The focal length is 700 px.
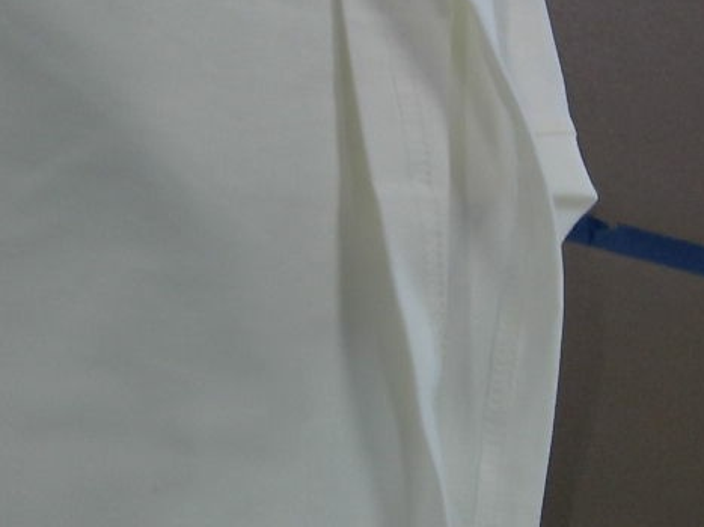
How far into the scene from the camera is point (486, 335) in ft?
0.68

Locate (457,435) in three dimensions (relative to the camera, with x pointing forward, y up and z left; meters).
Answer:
(0.204, -0.050, -0.031)

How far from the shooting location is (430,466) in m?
0.20

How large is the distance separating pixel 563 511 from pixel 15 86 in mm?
195

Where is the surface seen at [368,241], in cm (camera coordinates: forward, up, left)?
(20.2, 0.6, -0.5)

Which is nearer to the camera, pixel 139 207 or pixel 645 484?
pixel 139 207

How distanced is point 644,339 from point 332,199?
0.11m

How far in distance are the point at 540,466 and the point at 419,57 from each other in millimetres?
129

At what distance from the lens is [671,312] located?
0.732ft

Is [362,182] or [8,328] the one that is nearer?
[8,328]

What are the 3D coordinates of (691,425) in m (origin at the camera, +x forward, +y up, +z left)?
(0.223, -0.053, -0.110)

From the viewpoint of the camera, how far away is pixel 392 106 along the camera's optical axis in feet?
0.67

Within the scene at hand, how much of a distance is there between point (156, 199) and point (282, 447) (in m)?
0.07

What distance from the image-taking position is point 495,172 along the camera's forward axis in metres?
0.21

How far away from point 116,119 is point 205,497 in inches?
3.99

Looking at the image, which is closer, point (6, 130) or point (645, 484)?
point (6, 130)

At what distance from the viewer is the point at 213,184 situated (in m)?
0.19

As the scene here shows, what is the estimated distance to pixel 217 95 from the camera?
0.635 ft

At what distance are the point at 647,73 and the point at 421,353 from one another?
12.2 cm

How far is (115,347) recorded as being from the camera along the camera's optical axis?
0.18m

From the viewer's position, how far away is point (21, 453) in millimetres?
177
